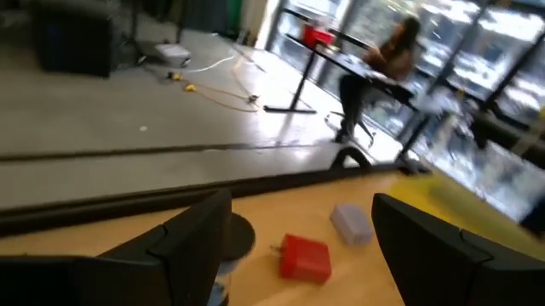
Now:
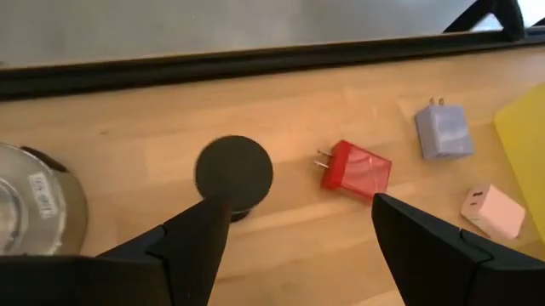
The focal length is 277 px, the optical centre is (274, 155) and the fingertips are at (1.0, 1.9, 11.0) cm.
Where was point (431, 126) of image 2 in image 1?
[343, 220]
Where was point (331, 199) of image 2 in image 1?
[290, 286]
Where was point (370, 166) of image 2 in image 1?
[313, 250]
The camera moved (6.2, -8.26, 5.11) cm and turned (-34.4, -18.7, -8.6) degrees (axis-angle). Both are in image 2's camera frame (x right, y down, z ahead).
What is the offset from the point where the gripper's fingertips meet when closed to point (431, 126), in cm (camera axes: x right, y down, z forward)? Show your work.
In image 1: (343, 220)
Lens distortion: small
With the camera's turn undone = (343, 220) rotated by (34.4, 18.7, 8.6) degrees = (459, 64)
Parallax in y = 64 - 126 = -62 px
Pixels from centre = 64 - 155 = -91 px
Depth = (focal length * move down - pixels from centre * move ahead) / parallax = (277 * (-8.26) - (-91) * 5.11) / (-62) = (-2288.02 - (-465.01)) / (-62) = -1823.01 / (-62) = 29.4 cm
Right of the camera ≈ 16.8 cm
Down from the camera ≈ -3.2 cm
Offset = (right, down, depth) - fingertips = (16.8, -3.2, 29.4) - (1.0, 1.9, 11.0) = (15.8, -5.1, 18.4) cm
Would closing now pinch that exact spot? no
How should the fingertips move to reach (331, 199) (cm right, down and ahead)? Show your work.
In image 1: (290, 286)
Lens distortion: small
With the camera's turn undone = (290, 286) rotated by (34.4, 18.7, 8.6) degrees = (375, 120)
Parallax in y = 120 - 199 = -79 px
Pixels from centre = 120 - 155 = -35 px
Depth = (focal length * move down - pixels from centre * move ahead) / parallax = (277 * (-8.26) - (-35) * 5.11) / (-79) = (-2288.02 - (-178.85)) / (-79) = -2109.17 / (-79) = 26.7 cm
Right of the camera = (x - centre x) * depth / focal length = (331 - 274) * 26.7 / 277 = 5.5 cm
Down from the camera = (y - centre y) * depth / focal length = (199 - 155) * 26.7 / 277 = 4.2 cm
Offset = (right, down, depth) - fingertips = (5.5, 4.2, 26.7) - (1.0, 1.9, 11.0) = (4.5, 2.3, 15.7) cm
Would closing now pinch that exact spot? no
